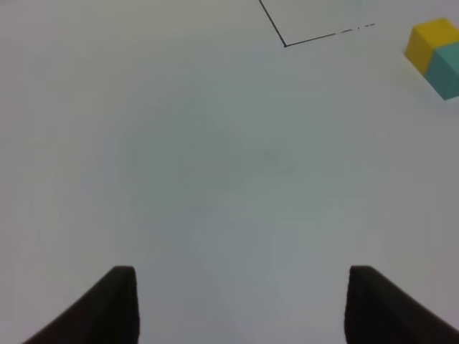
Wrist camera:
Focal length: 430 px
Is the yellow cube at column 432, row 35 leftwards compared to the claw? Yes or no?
no
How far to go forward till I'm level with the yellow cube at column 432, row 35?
39.3 centimeters in the pointing direction.
